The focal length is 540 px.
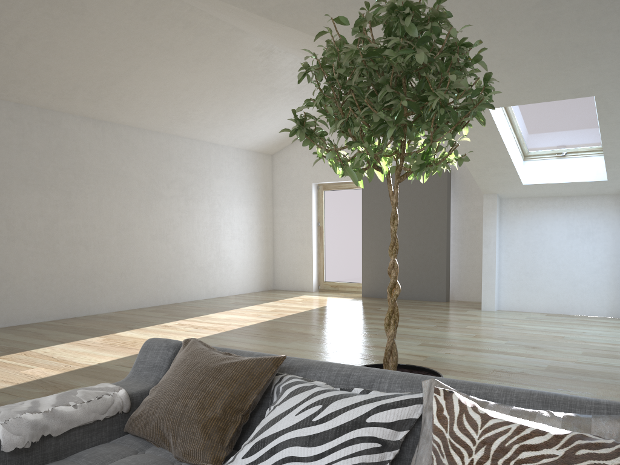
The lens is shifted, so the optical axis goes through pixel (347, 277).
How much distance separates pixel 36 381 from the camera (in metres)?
4.14

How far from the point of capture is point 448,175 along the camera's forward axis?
8.92 m

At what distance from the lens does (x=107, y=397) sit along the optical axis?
6.19ft

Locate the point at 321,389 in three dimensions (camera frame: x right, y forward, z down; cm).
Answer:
(-8, 162, 34)

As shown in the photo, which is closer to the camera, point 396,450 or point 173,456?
point 396,450

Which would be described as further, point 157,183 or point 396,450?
point 157,183

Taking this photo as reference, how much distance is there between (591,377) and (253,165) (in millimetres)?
7926

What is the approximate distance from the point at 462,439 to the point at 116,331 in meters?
5.93

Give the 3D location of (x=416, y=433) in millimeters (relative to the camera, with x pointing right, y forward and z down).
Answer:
(198, 1544, 449)

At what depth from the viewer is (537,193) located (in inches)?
297

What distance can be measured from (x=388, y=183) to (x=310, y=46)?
15.0ft

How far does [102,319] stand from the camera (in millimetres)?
7192

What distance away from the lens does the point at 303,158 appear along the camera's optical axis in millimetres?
10650

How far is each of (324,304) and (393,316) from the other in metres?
6.69

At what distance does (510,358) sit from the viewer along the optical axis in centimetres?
489

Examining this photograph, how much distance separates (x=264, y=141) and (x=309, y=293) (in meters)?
3.03

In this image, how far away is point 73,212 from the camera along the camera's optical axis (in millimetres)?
7358

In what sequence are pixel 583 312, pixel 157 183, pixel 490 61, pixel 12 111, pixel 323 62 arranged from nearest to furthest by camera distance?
pixel 323 62
pixel 490 61
pixel 12 111
pixel 583 312
pixel 157 183

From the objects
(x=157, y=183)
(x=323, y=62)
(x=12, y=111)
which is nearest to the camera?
(x=323, y=62)

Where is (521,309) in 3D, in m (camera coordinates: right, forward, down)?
(2.55, 7.88, 0.48)

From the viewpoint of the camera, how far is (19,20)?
5410mm

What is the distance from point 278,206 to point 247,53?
410 cm

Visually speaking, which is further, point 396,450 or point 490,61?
point 490,61
